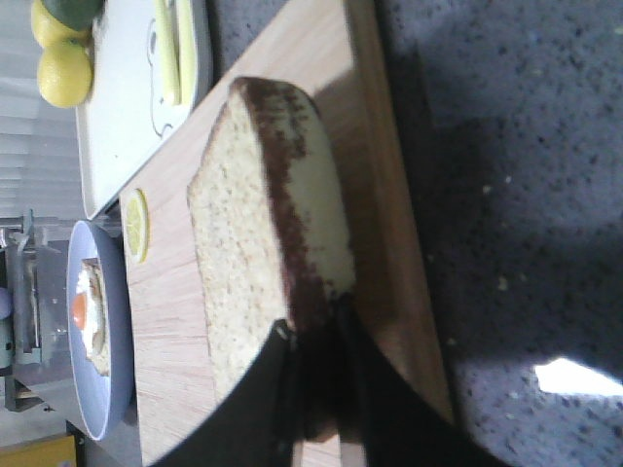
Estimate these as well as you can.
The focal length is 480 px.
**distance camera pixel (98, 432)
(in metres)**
0.507 m

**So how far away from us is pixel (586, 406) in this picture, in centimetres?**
12.3 cm

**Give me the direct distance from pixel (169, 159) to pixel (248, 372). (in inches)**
10.2 in

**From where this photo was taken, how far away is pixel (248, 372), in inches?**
3.5 in

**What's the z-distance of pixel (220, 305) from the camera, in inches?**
7.1 in

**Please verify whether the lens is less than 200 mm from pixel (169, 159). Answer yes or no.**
no

